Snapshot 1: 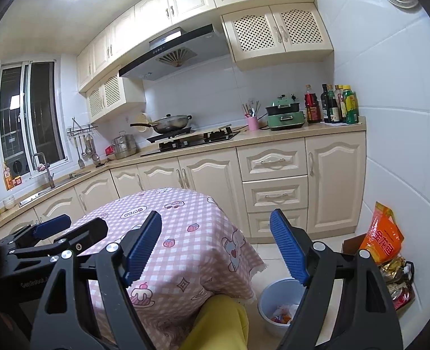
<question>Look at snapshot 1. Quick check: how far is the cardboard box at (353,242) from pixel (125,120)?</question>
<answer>The cardboard box at (353,242) and pixel (125,120) sit about 97.9 inches from each other.</answer>
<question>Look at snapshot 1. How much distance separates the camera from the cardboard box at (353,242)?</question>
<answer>The scene depth at the cardboard box at (353,242) is 28.2 inches.</answer>
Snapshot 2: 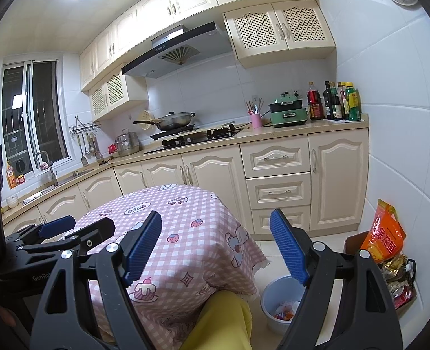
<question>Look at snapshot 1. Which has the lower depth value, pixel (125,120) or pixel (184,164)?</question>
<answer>Out of pixel (125,120) and pixel (184,164), closest to the camera is pixel (184,164).</answer>
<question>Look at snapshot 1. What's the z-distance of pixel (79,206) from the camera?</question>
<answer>By my estimate, pixel (79,206) is 42.5 inches from the camera.</answer>
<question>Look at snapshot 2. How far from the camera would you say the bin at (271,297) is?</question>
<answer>Looking through the camera, the bin at (271,297) is about 23.5 inches away.</answer>
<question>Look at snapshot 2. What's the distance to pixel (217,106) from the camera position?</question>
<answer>Pixel (217,106) sits 59.3 inches from the camera.</answer>
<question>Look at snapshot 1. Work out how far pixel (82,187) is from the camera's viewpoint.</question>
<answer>Along the camera's viewing axis, pixel (82,187) is 45.1 inches out.</answer>
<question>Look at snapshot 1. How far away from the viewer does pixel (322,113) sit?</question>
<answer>The scene depth at pixel (322,113) is 41.9 inches.</answer>
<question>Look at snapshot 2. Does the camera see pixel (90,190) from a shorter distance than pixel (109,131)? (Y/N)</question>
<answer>Y</answer>
